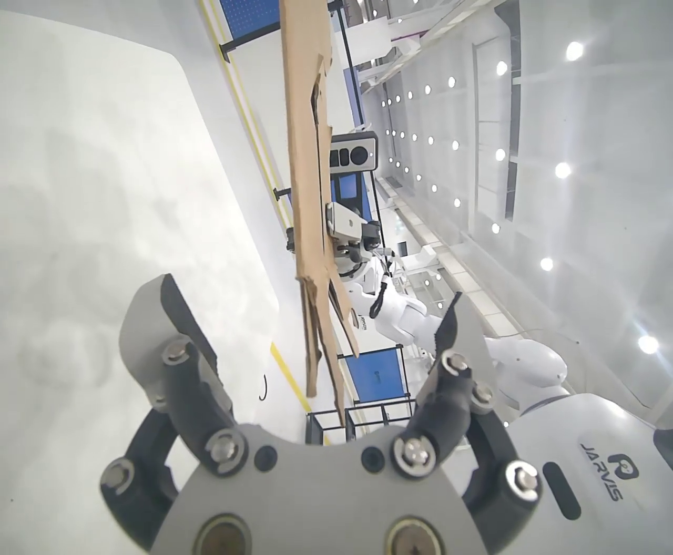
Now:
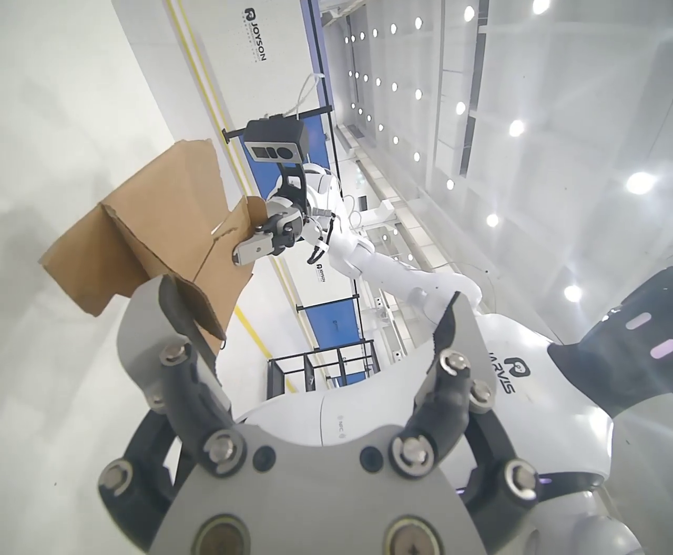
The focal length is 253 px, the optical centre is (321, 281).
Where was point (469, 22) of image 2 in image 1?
[503, 75]
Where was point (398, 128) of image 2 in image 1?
[436, 177]
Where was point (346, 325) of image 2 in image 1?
[389, 377]
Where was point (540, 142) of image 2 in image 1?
[592, 183]
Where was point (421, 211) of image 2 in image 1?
[465, 255]
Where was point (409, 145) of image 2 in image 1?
[448, 192]
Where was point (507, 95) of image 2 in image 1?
[549, 139]
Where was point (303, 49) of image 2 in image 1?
[345, 116]
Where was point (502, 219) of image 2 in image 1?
[558, 263]
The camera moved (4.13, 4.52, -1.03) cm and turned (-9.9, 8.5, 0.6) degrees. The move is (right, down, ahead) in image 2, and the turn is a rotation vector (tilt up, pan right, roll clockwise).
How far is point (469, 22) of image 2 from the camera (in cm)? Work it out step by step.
Same point in image 1: (503, 75)
Lens distortion: too large to triangulate
Depth by eye ≈ 328.6 cm
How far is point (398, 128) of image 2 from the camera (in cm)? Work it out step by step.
Same point in image 1: (436, 177)
Lens distortion: small
Corrected for the turn = (436, 177) rotated by (9.9, -8.5, -0.6) degrees = (400, 128)
Shift in x = 400 - 398 = 2 px, too small to triangulate
Depth by eye ≈ 572.5 cm
